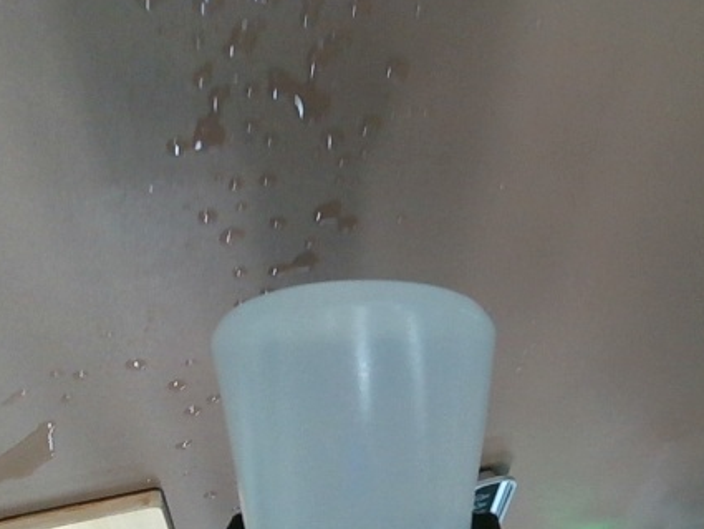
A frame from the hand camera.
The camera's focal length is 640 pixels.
(1) What's the distance from my viewpoint to the spot at (x=231, y=98), in centimetres?
Solution: About 29.3 centimetres.
(2) What is the true 3D distance from the spot at (x=608, y=77) to the brown table at pixel (x=620, y=156), in centimetres?
Solution: About 5.7 centimetres.
(3) Camera distance of the brown table at pixel (x=620, y=156), in centimetres?
Solution: About 37.1 centimetres.
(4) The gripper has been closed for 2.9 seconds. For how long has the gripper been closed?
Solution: The gripper has been closed for 2.9 seconds.
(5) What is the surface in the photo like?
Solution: It is a smooth, brownish-grey surface that looks like metal and has drops of liquid on it.
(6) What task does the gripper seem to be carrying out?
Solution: It seems to be holding or moving a pale, translucent container.
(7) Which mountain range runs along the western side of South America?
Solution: The Andes run along the western side of South America.
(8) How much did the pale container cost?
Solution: The photo doesn't show what the container cost, so I can't tell.
(9) What's the straight distance from the spot at pixel (x=355, y=453) over to the spot at (x=43, y=524), in centimetres?
Solution: About 39.7 centimetres.
